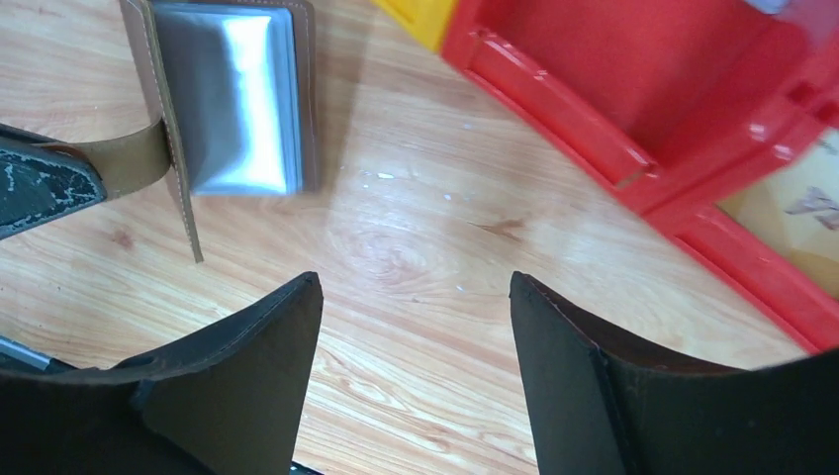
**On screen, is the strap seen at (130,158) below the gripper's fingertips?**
No.

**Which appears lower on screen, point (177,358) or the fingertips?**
Point (177,358).

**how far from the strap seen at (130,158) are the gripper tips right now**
Approximately 0.104 meters.

